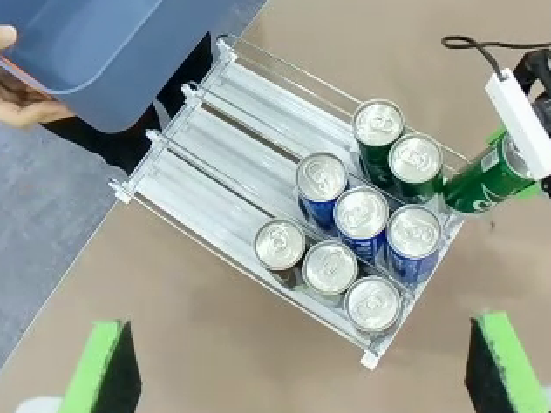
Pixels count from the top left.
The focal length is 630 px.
Question: From which side of the photo should a sideways-moving cover start so that the blue can seen at <323, 173> stays visible longer than the green can seen at <497, 176>, right or left?
Answer: Right.

Question: If you cut the photo in half but wanted to keep the green can seen at <497, 176>, which half would you keep, left or right?
Answer: Right.

